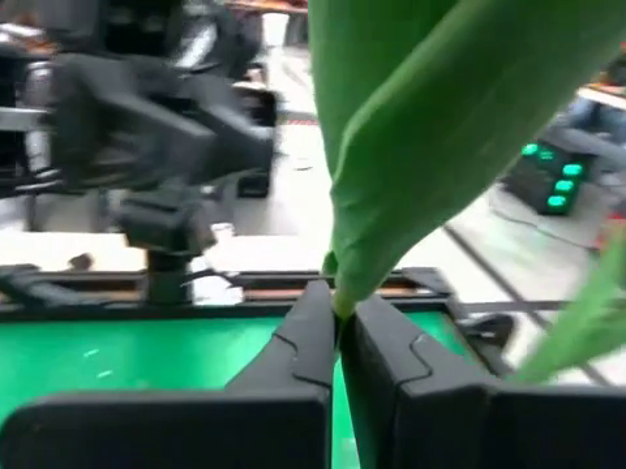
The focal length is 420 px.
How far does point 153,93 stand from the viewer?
188 millimetres

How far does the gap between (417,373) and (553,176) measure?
3.377 m

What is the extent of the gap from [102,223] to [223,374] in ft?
5.571

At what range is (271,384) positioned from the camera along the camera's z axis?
0.191ft

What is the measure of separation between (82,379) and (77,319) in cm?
8.7

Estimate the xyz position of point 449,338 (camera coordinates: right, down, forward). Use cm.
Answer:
(16.9, 12.9, 53.8)

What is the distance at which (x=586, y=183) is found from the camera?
3.192 m

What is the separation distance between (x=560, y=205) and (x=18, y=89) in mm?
3460

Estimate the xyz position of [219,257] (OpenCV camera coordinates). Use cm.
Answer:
(-13.1, 3.2, 58.2)

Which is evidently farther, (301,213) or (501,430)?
(301,213)

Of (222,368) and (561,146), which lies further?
(561,146)

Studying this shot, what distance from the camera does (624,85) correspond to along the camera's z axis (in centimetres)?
300.3

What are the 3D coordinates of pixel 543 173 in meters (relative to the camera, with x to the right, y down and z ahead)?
(1.618, -0.429, 3.069)

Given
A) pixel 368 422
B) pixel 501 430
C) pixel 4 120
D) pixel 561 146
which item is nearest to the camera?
pixel 501 430

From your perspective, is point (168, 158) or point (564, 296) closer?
point (168, 158)

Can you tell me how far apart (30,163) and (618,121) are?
3.761 metres

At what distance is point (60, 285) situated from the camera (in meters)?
0.489

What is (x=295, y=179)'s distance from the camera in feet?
9.710

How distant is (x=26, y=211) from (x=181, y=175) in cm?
241.0

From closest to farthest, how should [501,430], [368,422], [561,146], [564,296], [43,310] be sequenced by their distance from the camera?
[501,430], [368,422], [43,310], [564,296], [561,146]

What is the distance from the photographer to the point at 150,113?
17.5 centimetres

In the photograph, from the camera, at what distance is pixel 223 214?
6.374 feet

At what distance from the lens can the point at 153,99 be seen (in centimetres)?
18.8
